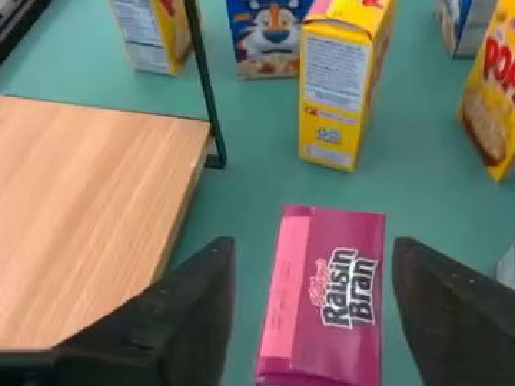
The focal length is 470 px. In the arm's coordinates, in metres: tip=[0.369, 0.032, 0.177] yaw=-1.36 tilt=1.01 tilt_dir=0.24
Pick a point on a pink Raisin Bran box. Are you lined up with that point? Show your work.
Pink Raisin Bran box: pixel (324, 293)
Going straight down, the gripper lands at: (314, 339)
Gap right in the picture ≈ 0.004 m
Gap up in the picture ≈ 0.015 m
Picture right, in the arm's axes = (cos(yaw), sin(yaw)) = (cos(-1.36), sin(-1.36)) = (0.209, -0.978)
Picture up, in the arm's axes = (-sin(yaw), cos(yaw)) = (0.978, 0.209)
Move = gap right · picture right + gap up · picture up = 0.004 · (0.209, -0.978) + 0.015 · (0.978, 0.209) = (0.016, -0.001) m
Goal = tip + move = (0.369, 0.032) + (0.016, -0.001) = (0.385, 0.031) m
Distance to move = √(0.016² + (-0.001)²) = 0.016 m
Lined up (within 0.02 m)? 0.016 < 0.02, so yes
